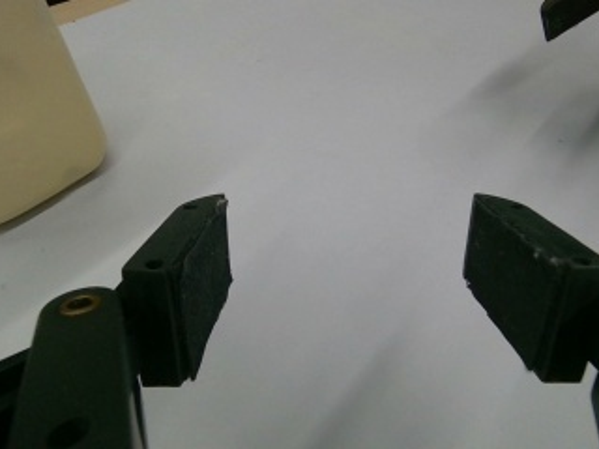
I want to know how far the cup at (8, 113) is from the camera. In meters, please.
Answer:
0.176
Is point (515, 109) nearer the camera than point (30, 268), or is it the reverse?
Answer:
point (30, 268)
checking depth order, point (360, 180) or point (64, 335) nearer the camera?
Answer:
point (64, 335)
